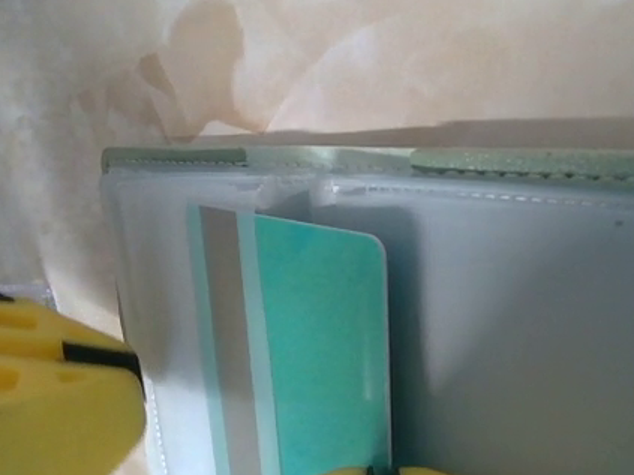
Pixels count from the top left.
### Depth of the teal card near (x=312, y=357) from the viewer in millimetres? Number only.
101

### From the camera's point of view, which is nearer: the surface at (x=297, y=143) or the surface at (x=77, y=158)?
surface at (x=297, y=143)

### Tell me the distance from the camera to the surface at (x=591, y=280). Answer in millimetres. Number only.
66

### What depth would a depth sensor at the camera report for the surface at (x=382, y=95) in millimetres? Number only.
93

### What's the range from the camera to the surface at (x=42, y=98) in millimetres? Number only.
189

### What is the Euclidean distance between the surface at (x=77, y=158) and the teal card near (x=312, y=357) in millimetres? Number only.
114

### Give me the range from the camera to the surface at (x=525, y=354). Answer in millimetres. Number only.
74

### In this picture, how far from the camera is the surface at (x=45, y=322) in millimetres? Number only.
139

